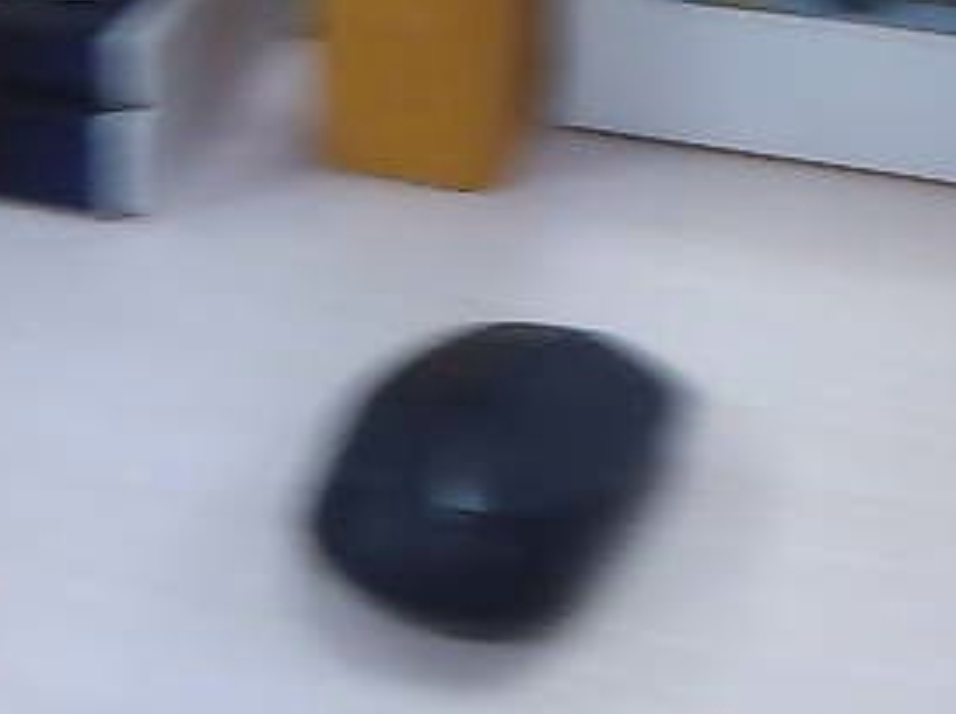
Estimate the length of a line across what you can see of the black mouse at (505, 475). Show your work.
True span ≈ 5.7 cm
Edge pixels: (371, 395), (612, 539)
Apparent span = √((612 - 371)² + (539 - 395)²) = 281 px
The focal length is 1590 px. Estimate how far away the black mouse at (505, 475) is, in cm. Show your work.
Depth = focal length · true span / apparent span = 1590 · 5.7 / 281 = 32.3 cm
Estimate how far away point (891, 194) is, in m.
0.462
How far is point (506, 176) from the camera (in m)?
0.458
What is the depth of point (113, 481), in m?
0.345
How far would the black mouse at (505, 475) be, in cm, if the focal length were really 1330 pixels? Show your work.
Depth = focal length · true span / apparent span = 1330 · 5.7 / 281 = 27.0 cm
